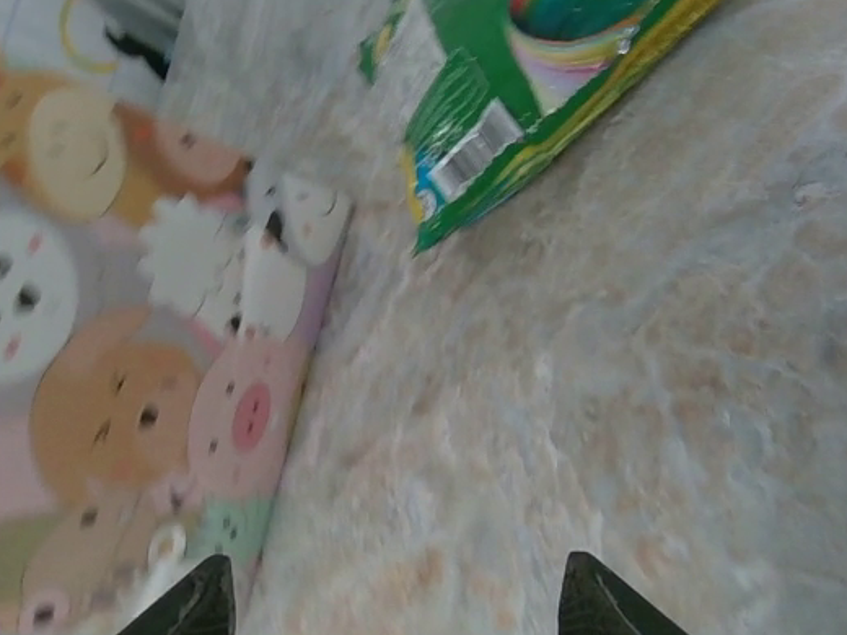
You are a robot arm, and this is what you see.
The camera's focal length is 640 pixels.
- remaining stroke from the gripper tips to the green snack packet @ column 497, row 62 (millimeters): 159
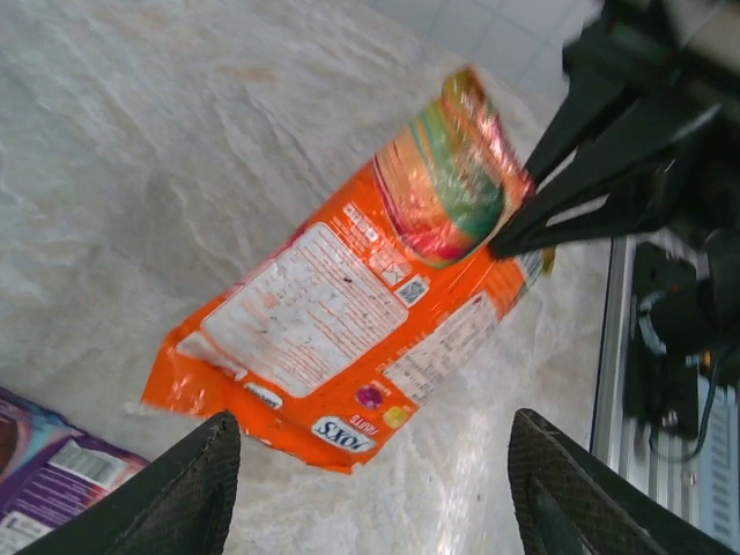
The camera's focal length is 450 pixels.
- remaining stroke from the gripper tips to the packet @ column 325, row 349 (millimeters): 78
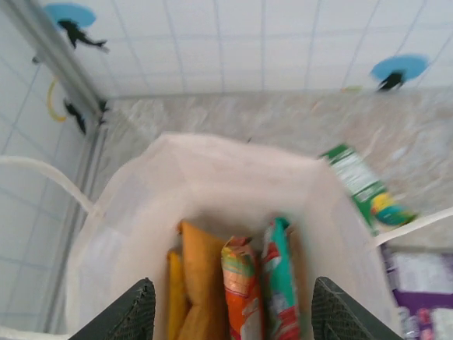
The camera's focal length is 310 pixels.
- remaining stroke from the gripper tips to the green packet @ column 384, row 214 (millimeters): 282
